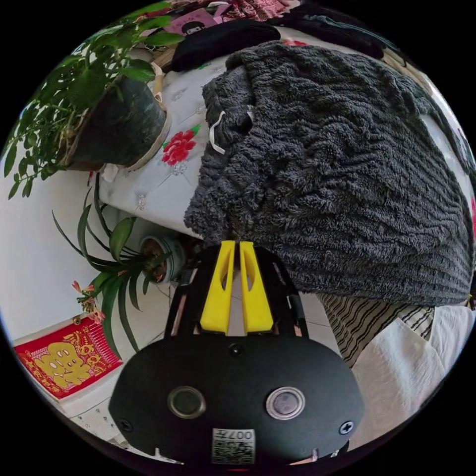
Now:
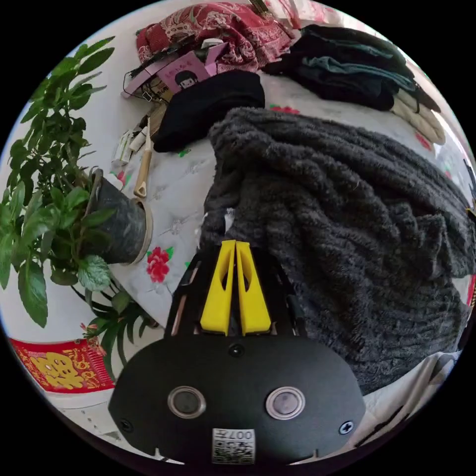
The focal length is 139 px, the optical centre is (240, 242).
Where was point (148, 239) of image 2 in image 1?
[166, 130]
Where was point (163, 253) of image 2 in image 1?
[186, 134]
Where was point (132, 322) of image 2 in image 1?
[135, 279]
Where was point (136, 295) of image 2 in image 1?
[143, 201]
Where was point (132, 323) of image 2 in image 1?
[135, 279]
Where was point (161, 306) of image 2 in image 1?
[182, 189]
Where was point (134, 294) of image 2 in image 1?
[141, 201]
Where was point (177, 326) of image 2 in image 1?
on the gripper
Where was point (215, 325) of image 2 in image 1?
on the gripper
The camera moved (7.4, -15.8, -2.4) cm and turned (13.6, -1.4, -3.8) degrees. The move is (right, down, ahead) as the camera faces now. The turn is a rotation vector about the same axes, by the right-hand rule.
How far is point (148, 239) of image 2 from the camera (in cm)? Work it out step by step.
Same point in image 1: (166, 130)
Lens distortion: too large to triangulate
Depth ≈ 25.1 cm
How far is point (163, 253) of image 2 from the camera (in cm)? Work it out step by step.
Same point in image 1: (186, 134)
Lens distortion: too large to triangulate
Depth ≈ 24.1 cm
